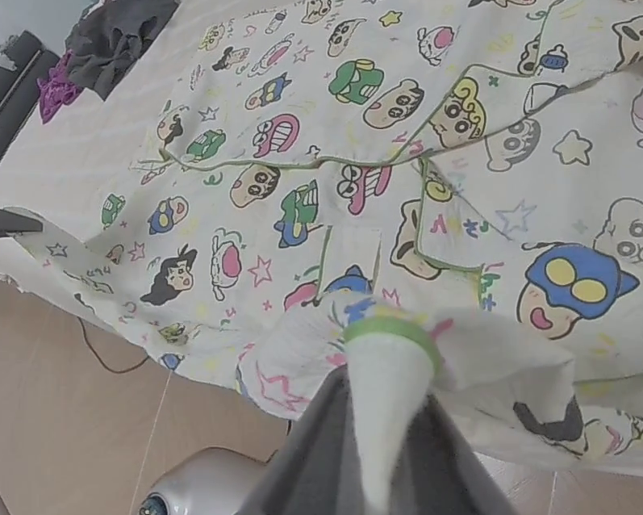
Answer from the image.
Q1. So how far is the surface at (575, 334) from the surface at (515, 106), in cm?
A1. Roughly 15.1 centimetres

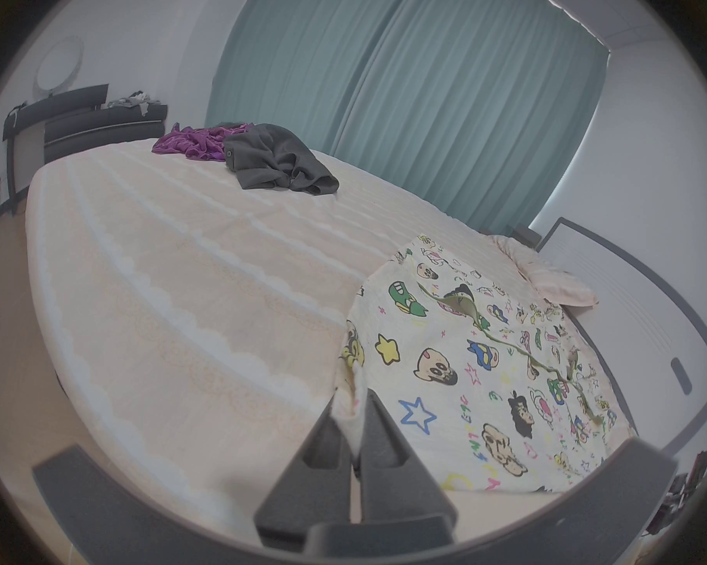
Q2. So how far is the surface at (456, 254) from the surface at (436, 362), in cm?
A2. Roughly 43.7 centimetres

